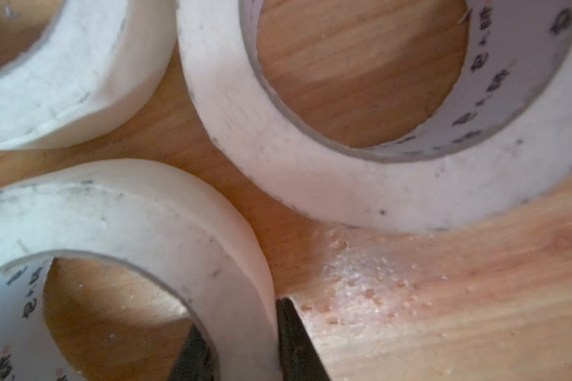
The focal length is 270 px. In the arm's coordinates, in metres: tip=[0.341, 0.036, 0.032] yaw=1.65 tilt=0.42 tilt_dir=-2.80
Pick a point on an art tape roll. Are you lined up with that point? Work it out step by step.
Art tape roll: pixel (540, 98)
Spot straight below the gripper: (247, 314)
Gap right in the picture ≈ 0.074 m
Gap up in the picture ≈ 0.067 m
Picture right, in the arm's axes = (cos(yaw), sin(yaw)) = (cos(1.65), sin(1.65)) = (-0.079, 0.997)
Picture up, in the arm's axes = (-sin(yaw), cos(yaw)) = (-0.997, -0.079)
Move = gap right * picture right + gap up * picture up = 0.074 * (-0.079, 0.997) + 0.067 * (-0.997, -0.079) = (-0.073, 0.068) m
Target = tip + move = (0.341, 0.036) + (-0.073, 0.068) = (0.268, 0.104) m
Length of the move = sqrt((-0.073)^2 + 0.068^2) = 0.100 m
Lined up (within 0.02 m)? 0.100 >= 0.02, so no
